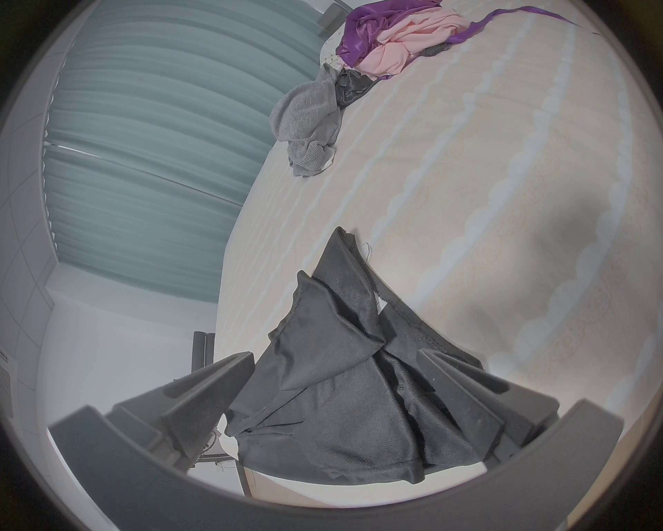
Operator: How far into the scene is pixel (473,173), counting from the camera (centimeters)? No need to be exact. Answer in JSON.
Robot: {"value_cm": 11}
Operator: How far apart are pixel (191,198) and pixel (346,101) in real space, point to point (centimeters)? No need to be exact. Answer in JSON.
Robot: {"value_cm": 162}
Operator: In this picture, how far from the camera is pixel (407,217) (centimeters)? No need to be exact. Answer in JSON.
Robot: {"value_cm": 15}
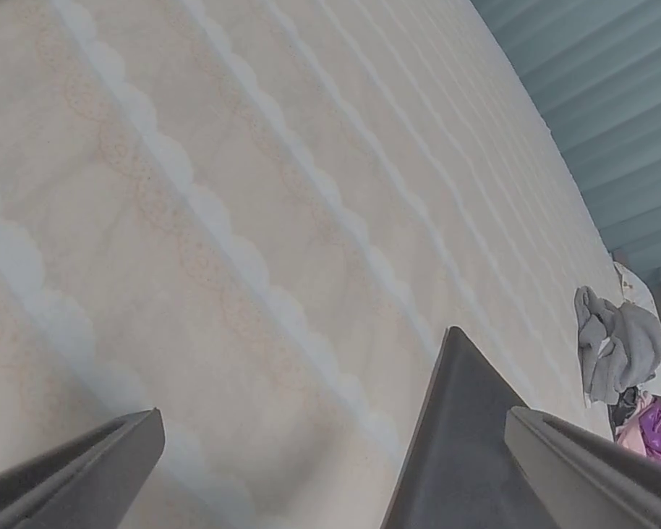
Operator: How far into the scene is pixel (427,280), counting from the camera (centimeters)? No need to be exact. Answer in JSON.
Robot: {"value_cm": 26}
Operator: How far apart are pixel (30,185) and pixel (365,272) in real space, point to point (centimeters)? No need to be exact. Answer in JSON.
Robot: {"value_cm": 17}
Operator: In this picture, how far from the camera is pixel (618,409) (centimeters)? No need to be exact. Answer in JSON.
Robot: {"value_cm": 57}
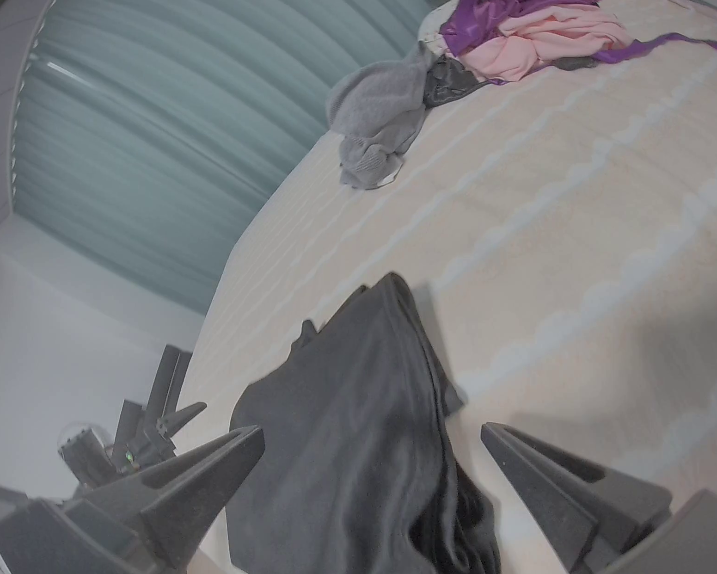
Operator: How far into the scene is pixel (378,155), counting from the camera (centimeters)? No need to be exact. Answer in JSON.
Robot: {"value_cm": 28}
Operator: How far apart are pixel (457,329) and pixel (486,144) in real space, point to point (centimeters)? No need to be exact. Answer in JSON.
Robot: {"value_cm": 19}
Operator: In this picture, how far from the camera is pixel (418,221) (centimeters)? No need to be exact. Answer in JSON.
Robot: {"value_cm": 22}
